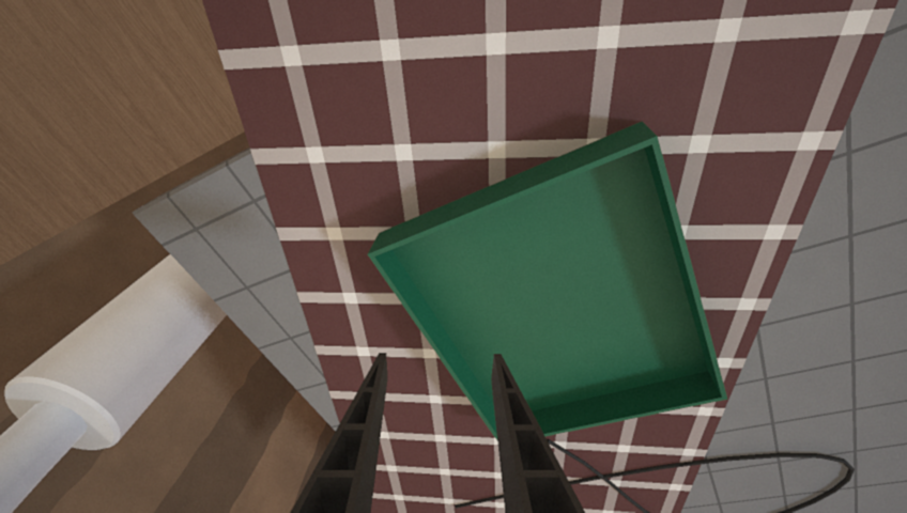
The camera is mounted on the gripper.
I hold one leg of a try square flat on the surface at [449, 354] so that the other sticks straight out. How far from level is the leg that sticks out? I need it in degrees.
1°
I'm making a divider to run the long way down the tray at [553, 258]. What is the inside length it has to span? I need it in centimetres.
16.5 centimeters
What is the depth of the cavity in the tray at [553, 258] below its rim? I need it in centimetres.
2.0 centimeters
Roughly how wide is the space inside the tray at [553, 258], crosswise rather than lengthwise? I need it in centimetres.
13.9 centimeters
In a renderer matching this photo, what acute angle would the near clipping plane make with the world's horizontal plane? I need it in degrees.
33°
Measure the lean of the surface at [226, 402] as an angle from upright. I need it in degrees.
0°
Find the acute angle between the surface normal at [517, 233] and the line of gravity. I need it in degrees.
0°
